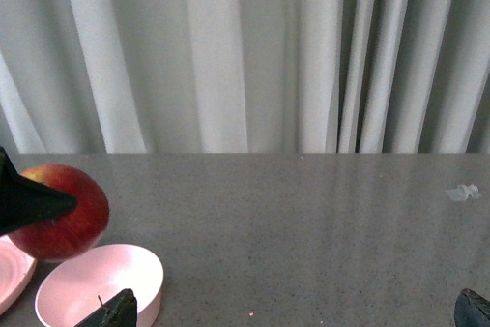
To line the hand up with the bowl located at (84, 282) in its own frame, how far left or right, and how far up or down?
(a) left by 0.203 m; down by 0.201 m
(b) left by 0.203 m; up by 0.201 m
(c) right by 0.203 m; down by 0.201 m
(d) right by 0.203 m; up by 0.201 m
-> a
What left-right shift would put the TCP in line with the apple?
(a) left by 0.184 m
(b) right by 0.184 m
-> a
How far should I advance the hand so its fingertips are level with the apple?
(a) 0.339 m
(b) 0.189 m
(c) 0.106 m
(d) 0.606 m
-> b
